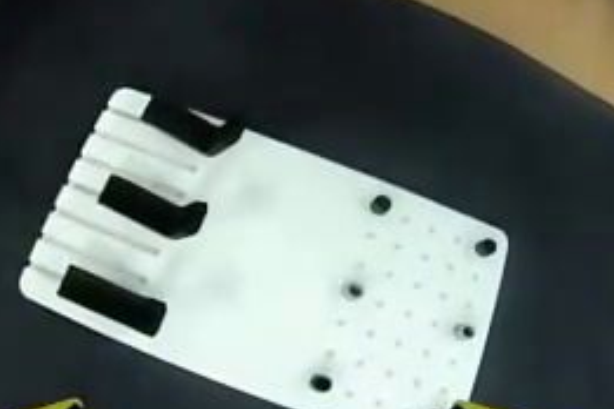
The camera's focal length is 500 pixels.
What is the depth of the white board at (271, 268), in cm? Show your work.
Real size ~ 15.6 cm
Endpoints: (227, 383), (314, 157)
Apparent size = sqrt((314 - 227)**2 + (383 - 157)**2) = 242 px
Depth = focal length * real size / apparent size = 500 * 15.6 / 242 = 32.2 cm
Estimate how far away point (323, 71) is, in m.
0.356
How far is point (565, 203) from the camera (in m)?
0.352
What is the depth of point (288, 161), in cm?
32.8
